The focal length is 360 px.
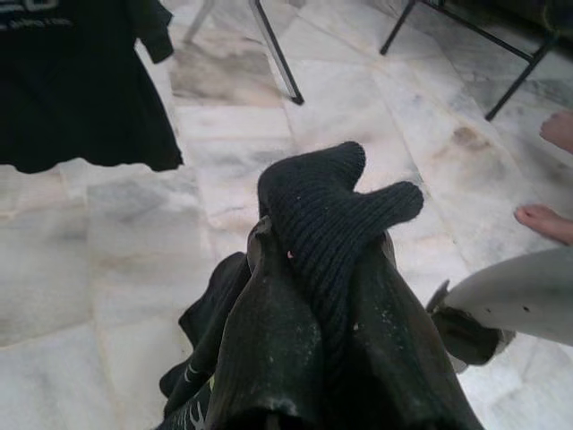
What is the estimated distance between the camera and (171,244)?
0.798 metres

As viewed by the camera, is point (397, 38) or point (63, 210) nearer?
point (63, 210)

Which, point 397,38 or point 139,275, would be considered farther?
point 397,38

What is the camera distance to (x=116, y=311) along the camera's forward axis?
71.9 centimetres

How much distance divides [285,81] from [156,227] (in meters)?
0.525

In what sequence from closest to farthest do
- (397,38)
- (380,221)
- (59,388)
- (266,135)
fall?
(380,221), (59,388), (266,135), (397,38)

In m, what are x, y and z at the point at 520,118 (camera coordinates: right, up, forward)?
(0.727, 0.314, 1.102)

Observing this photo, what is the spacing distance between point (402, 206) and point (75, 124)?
648 mm

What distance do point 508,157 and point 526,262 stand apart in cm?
84.7

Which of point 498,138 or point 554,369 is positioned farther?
point 498,138

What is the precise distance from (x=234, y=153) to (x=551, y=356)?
885 mm

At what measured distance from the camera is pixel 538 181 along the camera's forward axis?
3.295 ft

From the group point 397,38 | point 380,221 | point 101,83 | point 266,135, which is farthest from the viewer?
point 397,38

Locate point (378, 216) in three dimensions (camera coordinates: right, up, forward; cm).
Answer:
(1.7, 0.1, 6.7)

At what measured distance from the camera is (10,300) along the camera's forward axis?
0.694m

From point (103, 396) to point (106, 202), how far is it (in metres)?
0.405

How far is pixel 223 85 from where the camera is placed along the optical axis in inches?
39.39

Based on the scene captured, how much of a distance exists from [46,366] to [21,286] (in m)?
0.171

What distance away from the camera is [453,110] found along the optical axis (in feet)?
3.579

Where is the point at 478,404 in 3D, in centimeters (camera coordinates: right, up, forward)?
(39.8, -38.5, 73.9)

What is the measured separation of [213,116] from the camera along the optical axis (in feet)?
3.126

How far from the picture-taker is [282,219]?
0.069 m

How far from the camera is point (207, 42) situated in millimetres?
1056
